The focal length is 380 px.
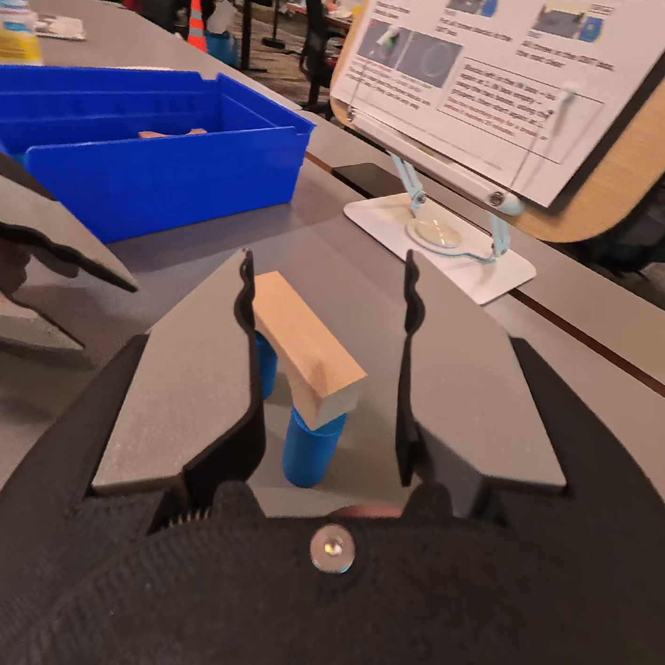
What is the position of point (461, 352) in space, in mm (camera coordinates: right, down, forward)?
(30, 4, 88)

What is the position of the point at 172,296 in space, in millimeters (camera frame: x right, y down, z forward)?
(-139, -34, 326)

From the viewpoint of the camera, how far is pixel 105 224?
0.337 meters

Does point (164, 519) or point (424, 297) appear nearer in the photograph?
point (164, 519)

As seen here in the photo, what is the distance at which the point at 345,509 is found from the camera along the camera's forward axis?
0.777ft

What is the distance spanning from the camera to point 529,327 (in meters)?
0.395

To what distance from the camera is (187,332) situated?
9.2cm

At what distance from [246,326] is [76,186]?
0.953ft

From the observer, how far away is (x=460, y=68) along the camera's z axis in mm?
314

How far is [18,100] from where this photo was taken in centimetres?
37.7

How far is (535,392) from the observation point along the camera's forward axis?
3.13 inches

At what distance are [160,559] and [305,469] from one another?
17.8cm

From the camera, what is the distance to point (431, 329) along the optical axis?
95 mm

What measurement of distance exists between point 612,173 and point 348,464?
0.895 feet

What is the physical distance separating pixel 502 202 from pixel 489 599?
1.001 ft

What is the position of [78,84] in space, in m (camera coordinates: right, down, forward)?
(-0.293, -0.287, 0.403)

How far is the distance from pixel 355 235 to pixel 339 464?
28.9 cm

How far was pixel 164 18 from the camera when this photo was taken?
1.717m

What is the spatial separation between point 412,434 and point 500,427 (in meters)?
0.016
